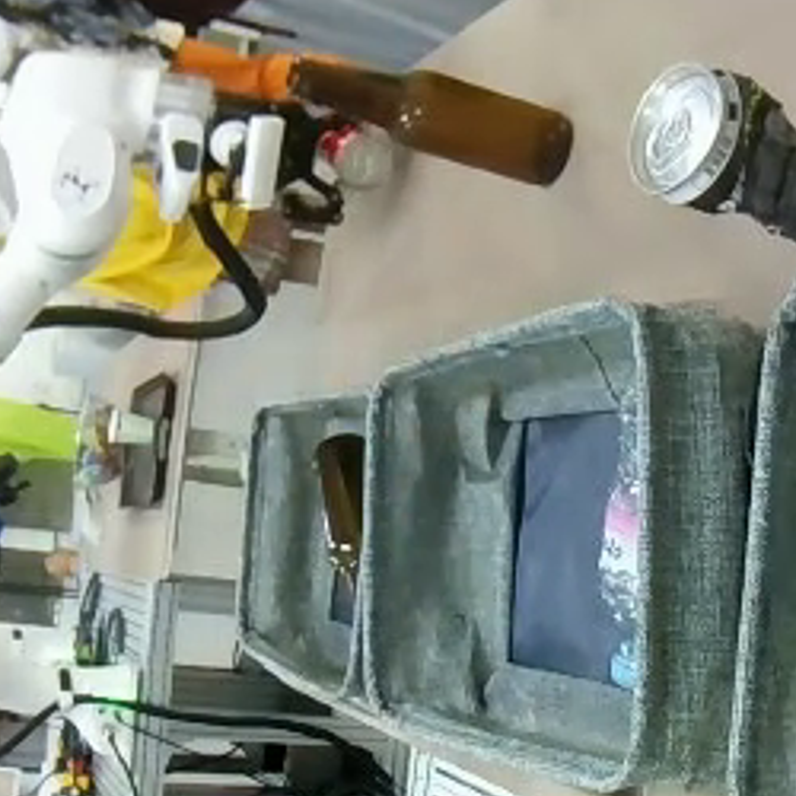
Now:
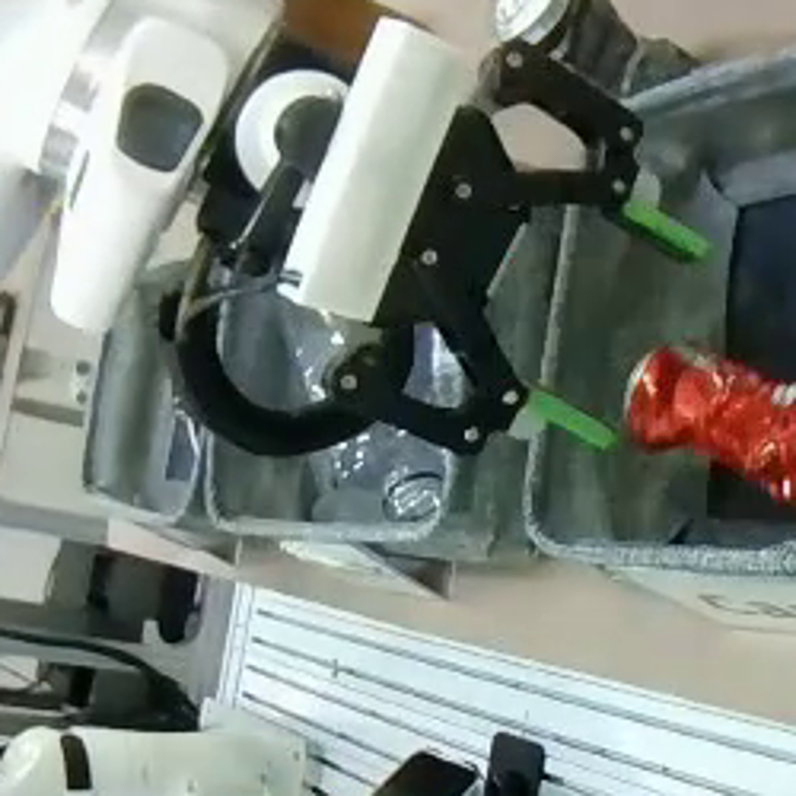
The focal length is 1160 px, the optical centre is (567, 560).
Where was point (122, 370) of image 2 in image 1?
[273, 506]
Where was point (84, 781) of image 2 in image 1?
out of view
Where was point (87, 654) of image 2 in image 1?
[276, 731]
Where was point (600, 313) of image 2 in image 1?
out of view
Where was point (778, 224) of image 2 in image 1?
out of view
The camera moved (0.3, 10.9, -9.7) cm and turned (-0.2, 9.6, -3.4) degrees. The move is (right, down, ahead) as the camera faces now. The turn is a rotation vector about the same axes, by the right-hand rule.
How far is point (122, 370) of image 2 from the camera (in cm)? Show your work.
Match in image 1: (273, 506)
Lens distortion: too large to triangulate
Depth by eye: about 105.0 cm
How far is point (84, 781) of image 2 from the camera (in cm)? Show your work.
Match in image 1: out of view, so can't triangulate
Depth by eye: about 99.1 cm
